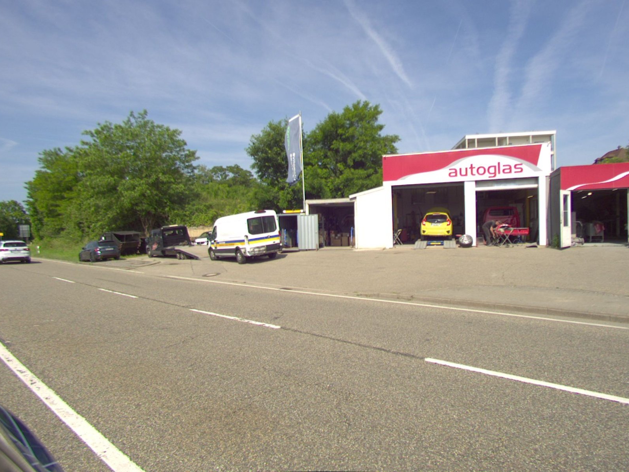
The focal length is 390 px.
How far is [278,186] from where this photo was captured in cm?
3329

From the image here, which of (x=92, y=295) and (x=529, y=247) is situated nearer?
(x=92, y=295)

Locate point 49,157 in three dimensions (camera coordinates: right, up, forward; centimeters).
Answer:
(-3148, 908, 4790)

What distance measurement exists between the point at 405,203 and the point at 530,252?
13.0m

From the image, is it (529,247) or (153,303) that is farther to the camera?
(529,247)

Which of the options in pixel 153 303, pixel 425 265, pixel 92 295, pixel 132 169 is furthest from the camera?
pixel 132 169

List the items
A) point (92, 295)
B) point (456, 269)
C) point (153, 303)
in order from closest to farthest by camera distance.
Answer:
point (153, 303), point (92, 295), point (456, 269)

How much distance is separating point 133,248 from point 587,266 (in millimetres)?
31274

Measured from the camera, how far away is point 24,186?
181 ft

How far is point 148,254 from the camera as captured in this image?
2982 centimetres

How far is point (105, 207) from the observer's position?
36453mm

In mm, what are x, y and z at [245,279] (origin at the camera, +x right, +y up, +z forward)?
(-2659, -1660, 15418)

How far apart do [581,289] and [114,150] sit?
35473 millimetres

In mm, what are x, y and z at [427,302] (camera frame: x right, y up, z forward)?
(2685, -1529, 9234)

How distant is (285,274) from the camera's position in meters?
15.6

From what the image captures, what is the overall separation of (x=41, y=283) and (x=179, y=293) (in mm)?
7284

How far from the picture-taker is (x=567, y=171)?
16.5 m

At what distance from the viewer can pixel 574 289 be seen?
370 inches

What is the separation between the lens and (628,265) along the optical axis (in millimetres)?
11987

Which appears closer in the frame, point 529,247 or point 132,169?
point 529,247

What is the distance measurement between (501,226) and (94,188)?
33314mm

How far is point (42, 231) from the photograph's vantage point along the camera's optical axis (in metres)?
54.6

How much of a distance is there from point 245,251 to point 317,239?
14.9ft
